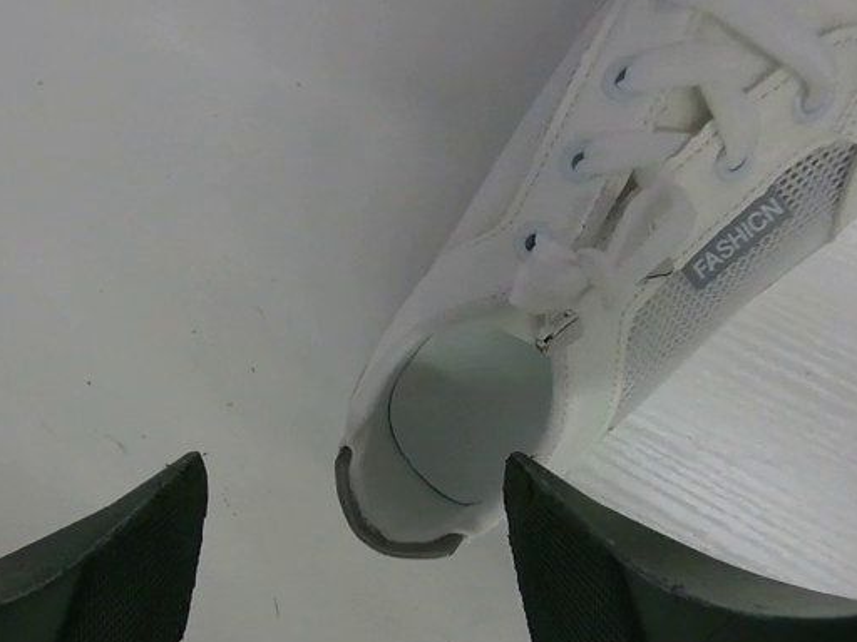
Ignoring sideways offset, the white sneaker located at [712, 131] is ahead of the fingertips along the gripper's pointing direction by 5.3 cm.
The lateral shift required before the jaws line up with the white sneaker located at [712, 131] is 8.0 cm to the right.
